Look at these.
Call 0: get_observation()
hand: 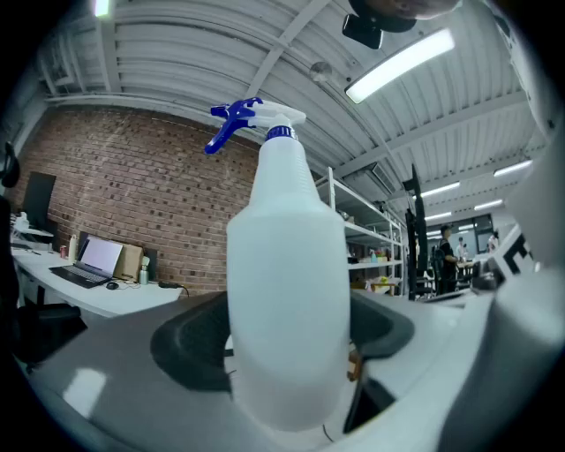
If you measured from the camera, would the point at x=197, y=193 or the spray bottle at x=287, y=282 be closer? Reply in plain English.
Should be the spray bottle at x=287, y=282.
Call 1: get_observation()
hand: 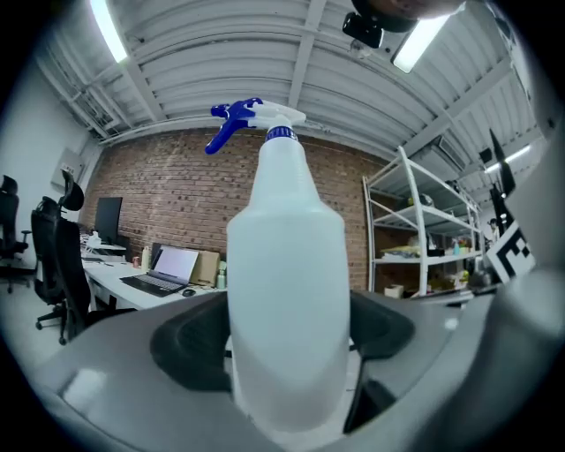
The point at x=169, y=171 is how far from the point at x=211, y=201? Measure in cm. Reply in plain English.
Roughly 71 cm in a straight line.
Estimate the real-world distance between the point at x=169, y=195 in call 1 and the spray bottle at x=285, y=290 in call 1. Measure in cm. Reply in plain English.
Roughly 166 cm in a straight line.
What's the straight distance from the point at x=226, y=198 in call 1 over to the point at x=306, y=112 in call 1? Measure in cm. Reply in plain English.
Just about 154 cm.
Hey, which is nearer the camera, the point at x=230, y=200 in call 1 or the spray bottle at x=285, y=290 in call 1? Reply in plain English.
It looks like the spray bottle at x=285, y=290 in call 1 is nearer.
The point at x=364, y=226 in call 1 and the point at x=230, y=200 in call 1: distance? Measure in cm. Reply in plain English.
Looks like 143 cm.
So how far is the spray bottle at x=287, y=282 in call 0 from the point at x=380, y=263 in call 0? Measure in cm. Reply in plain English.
About 251 cm, straight-line.
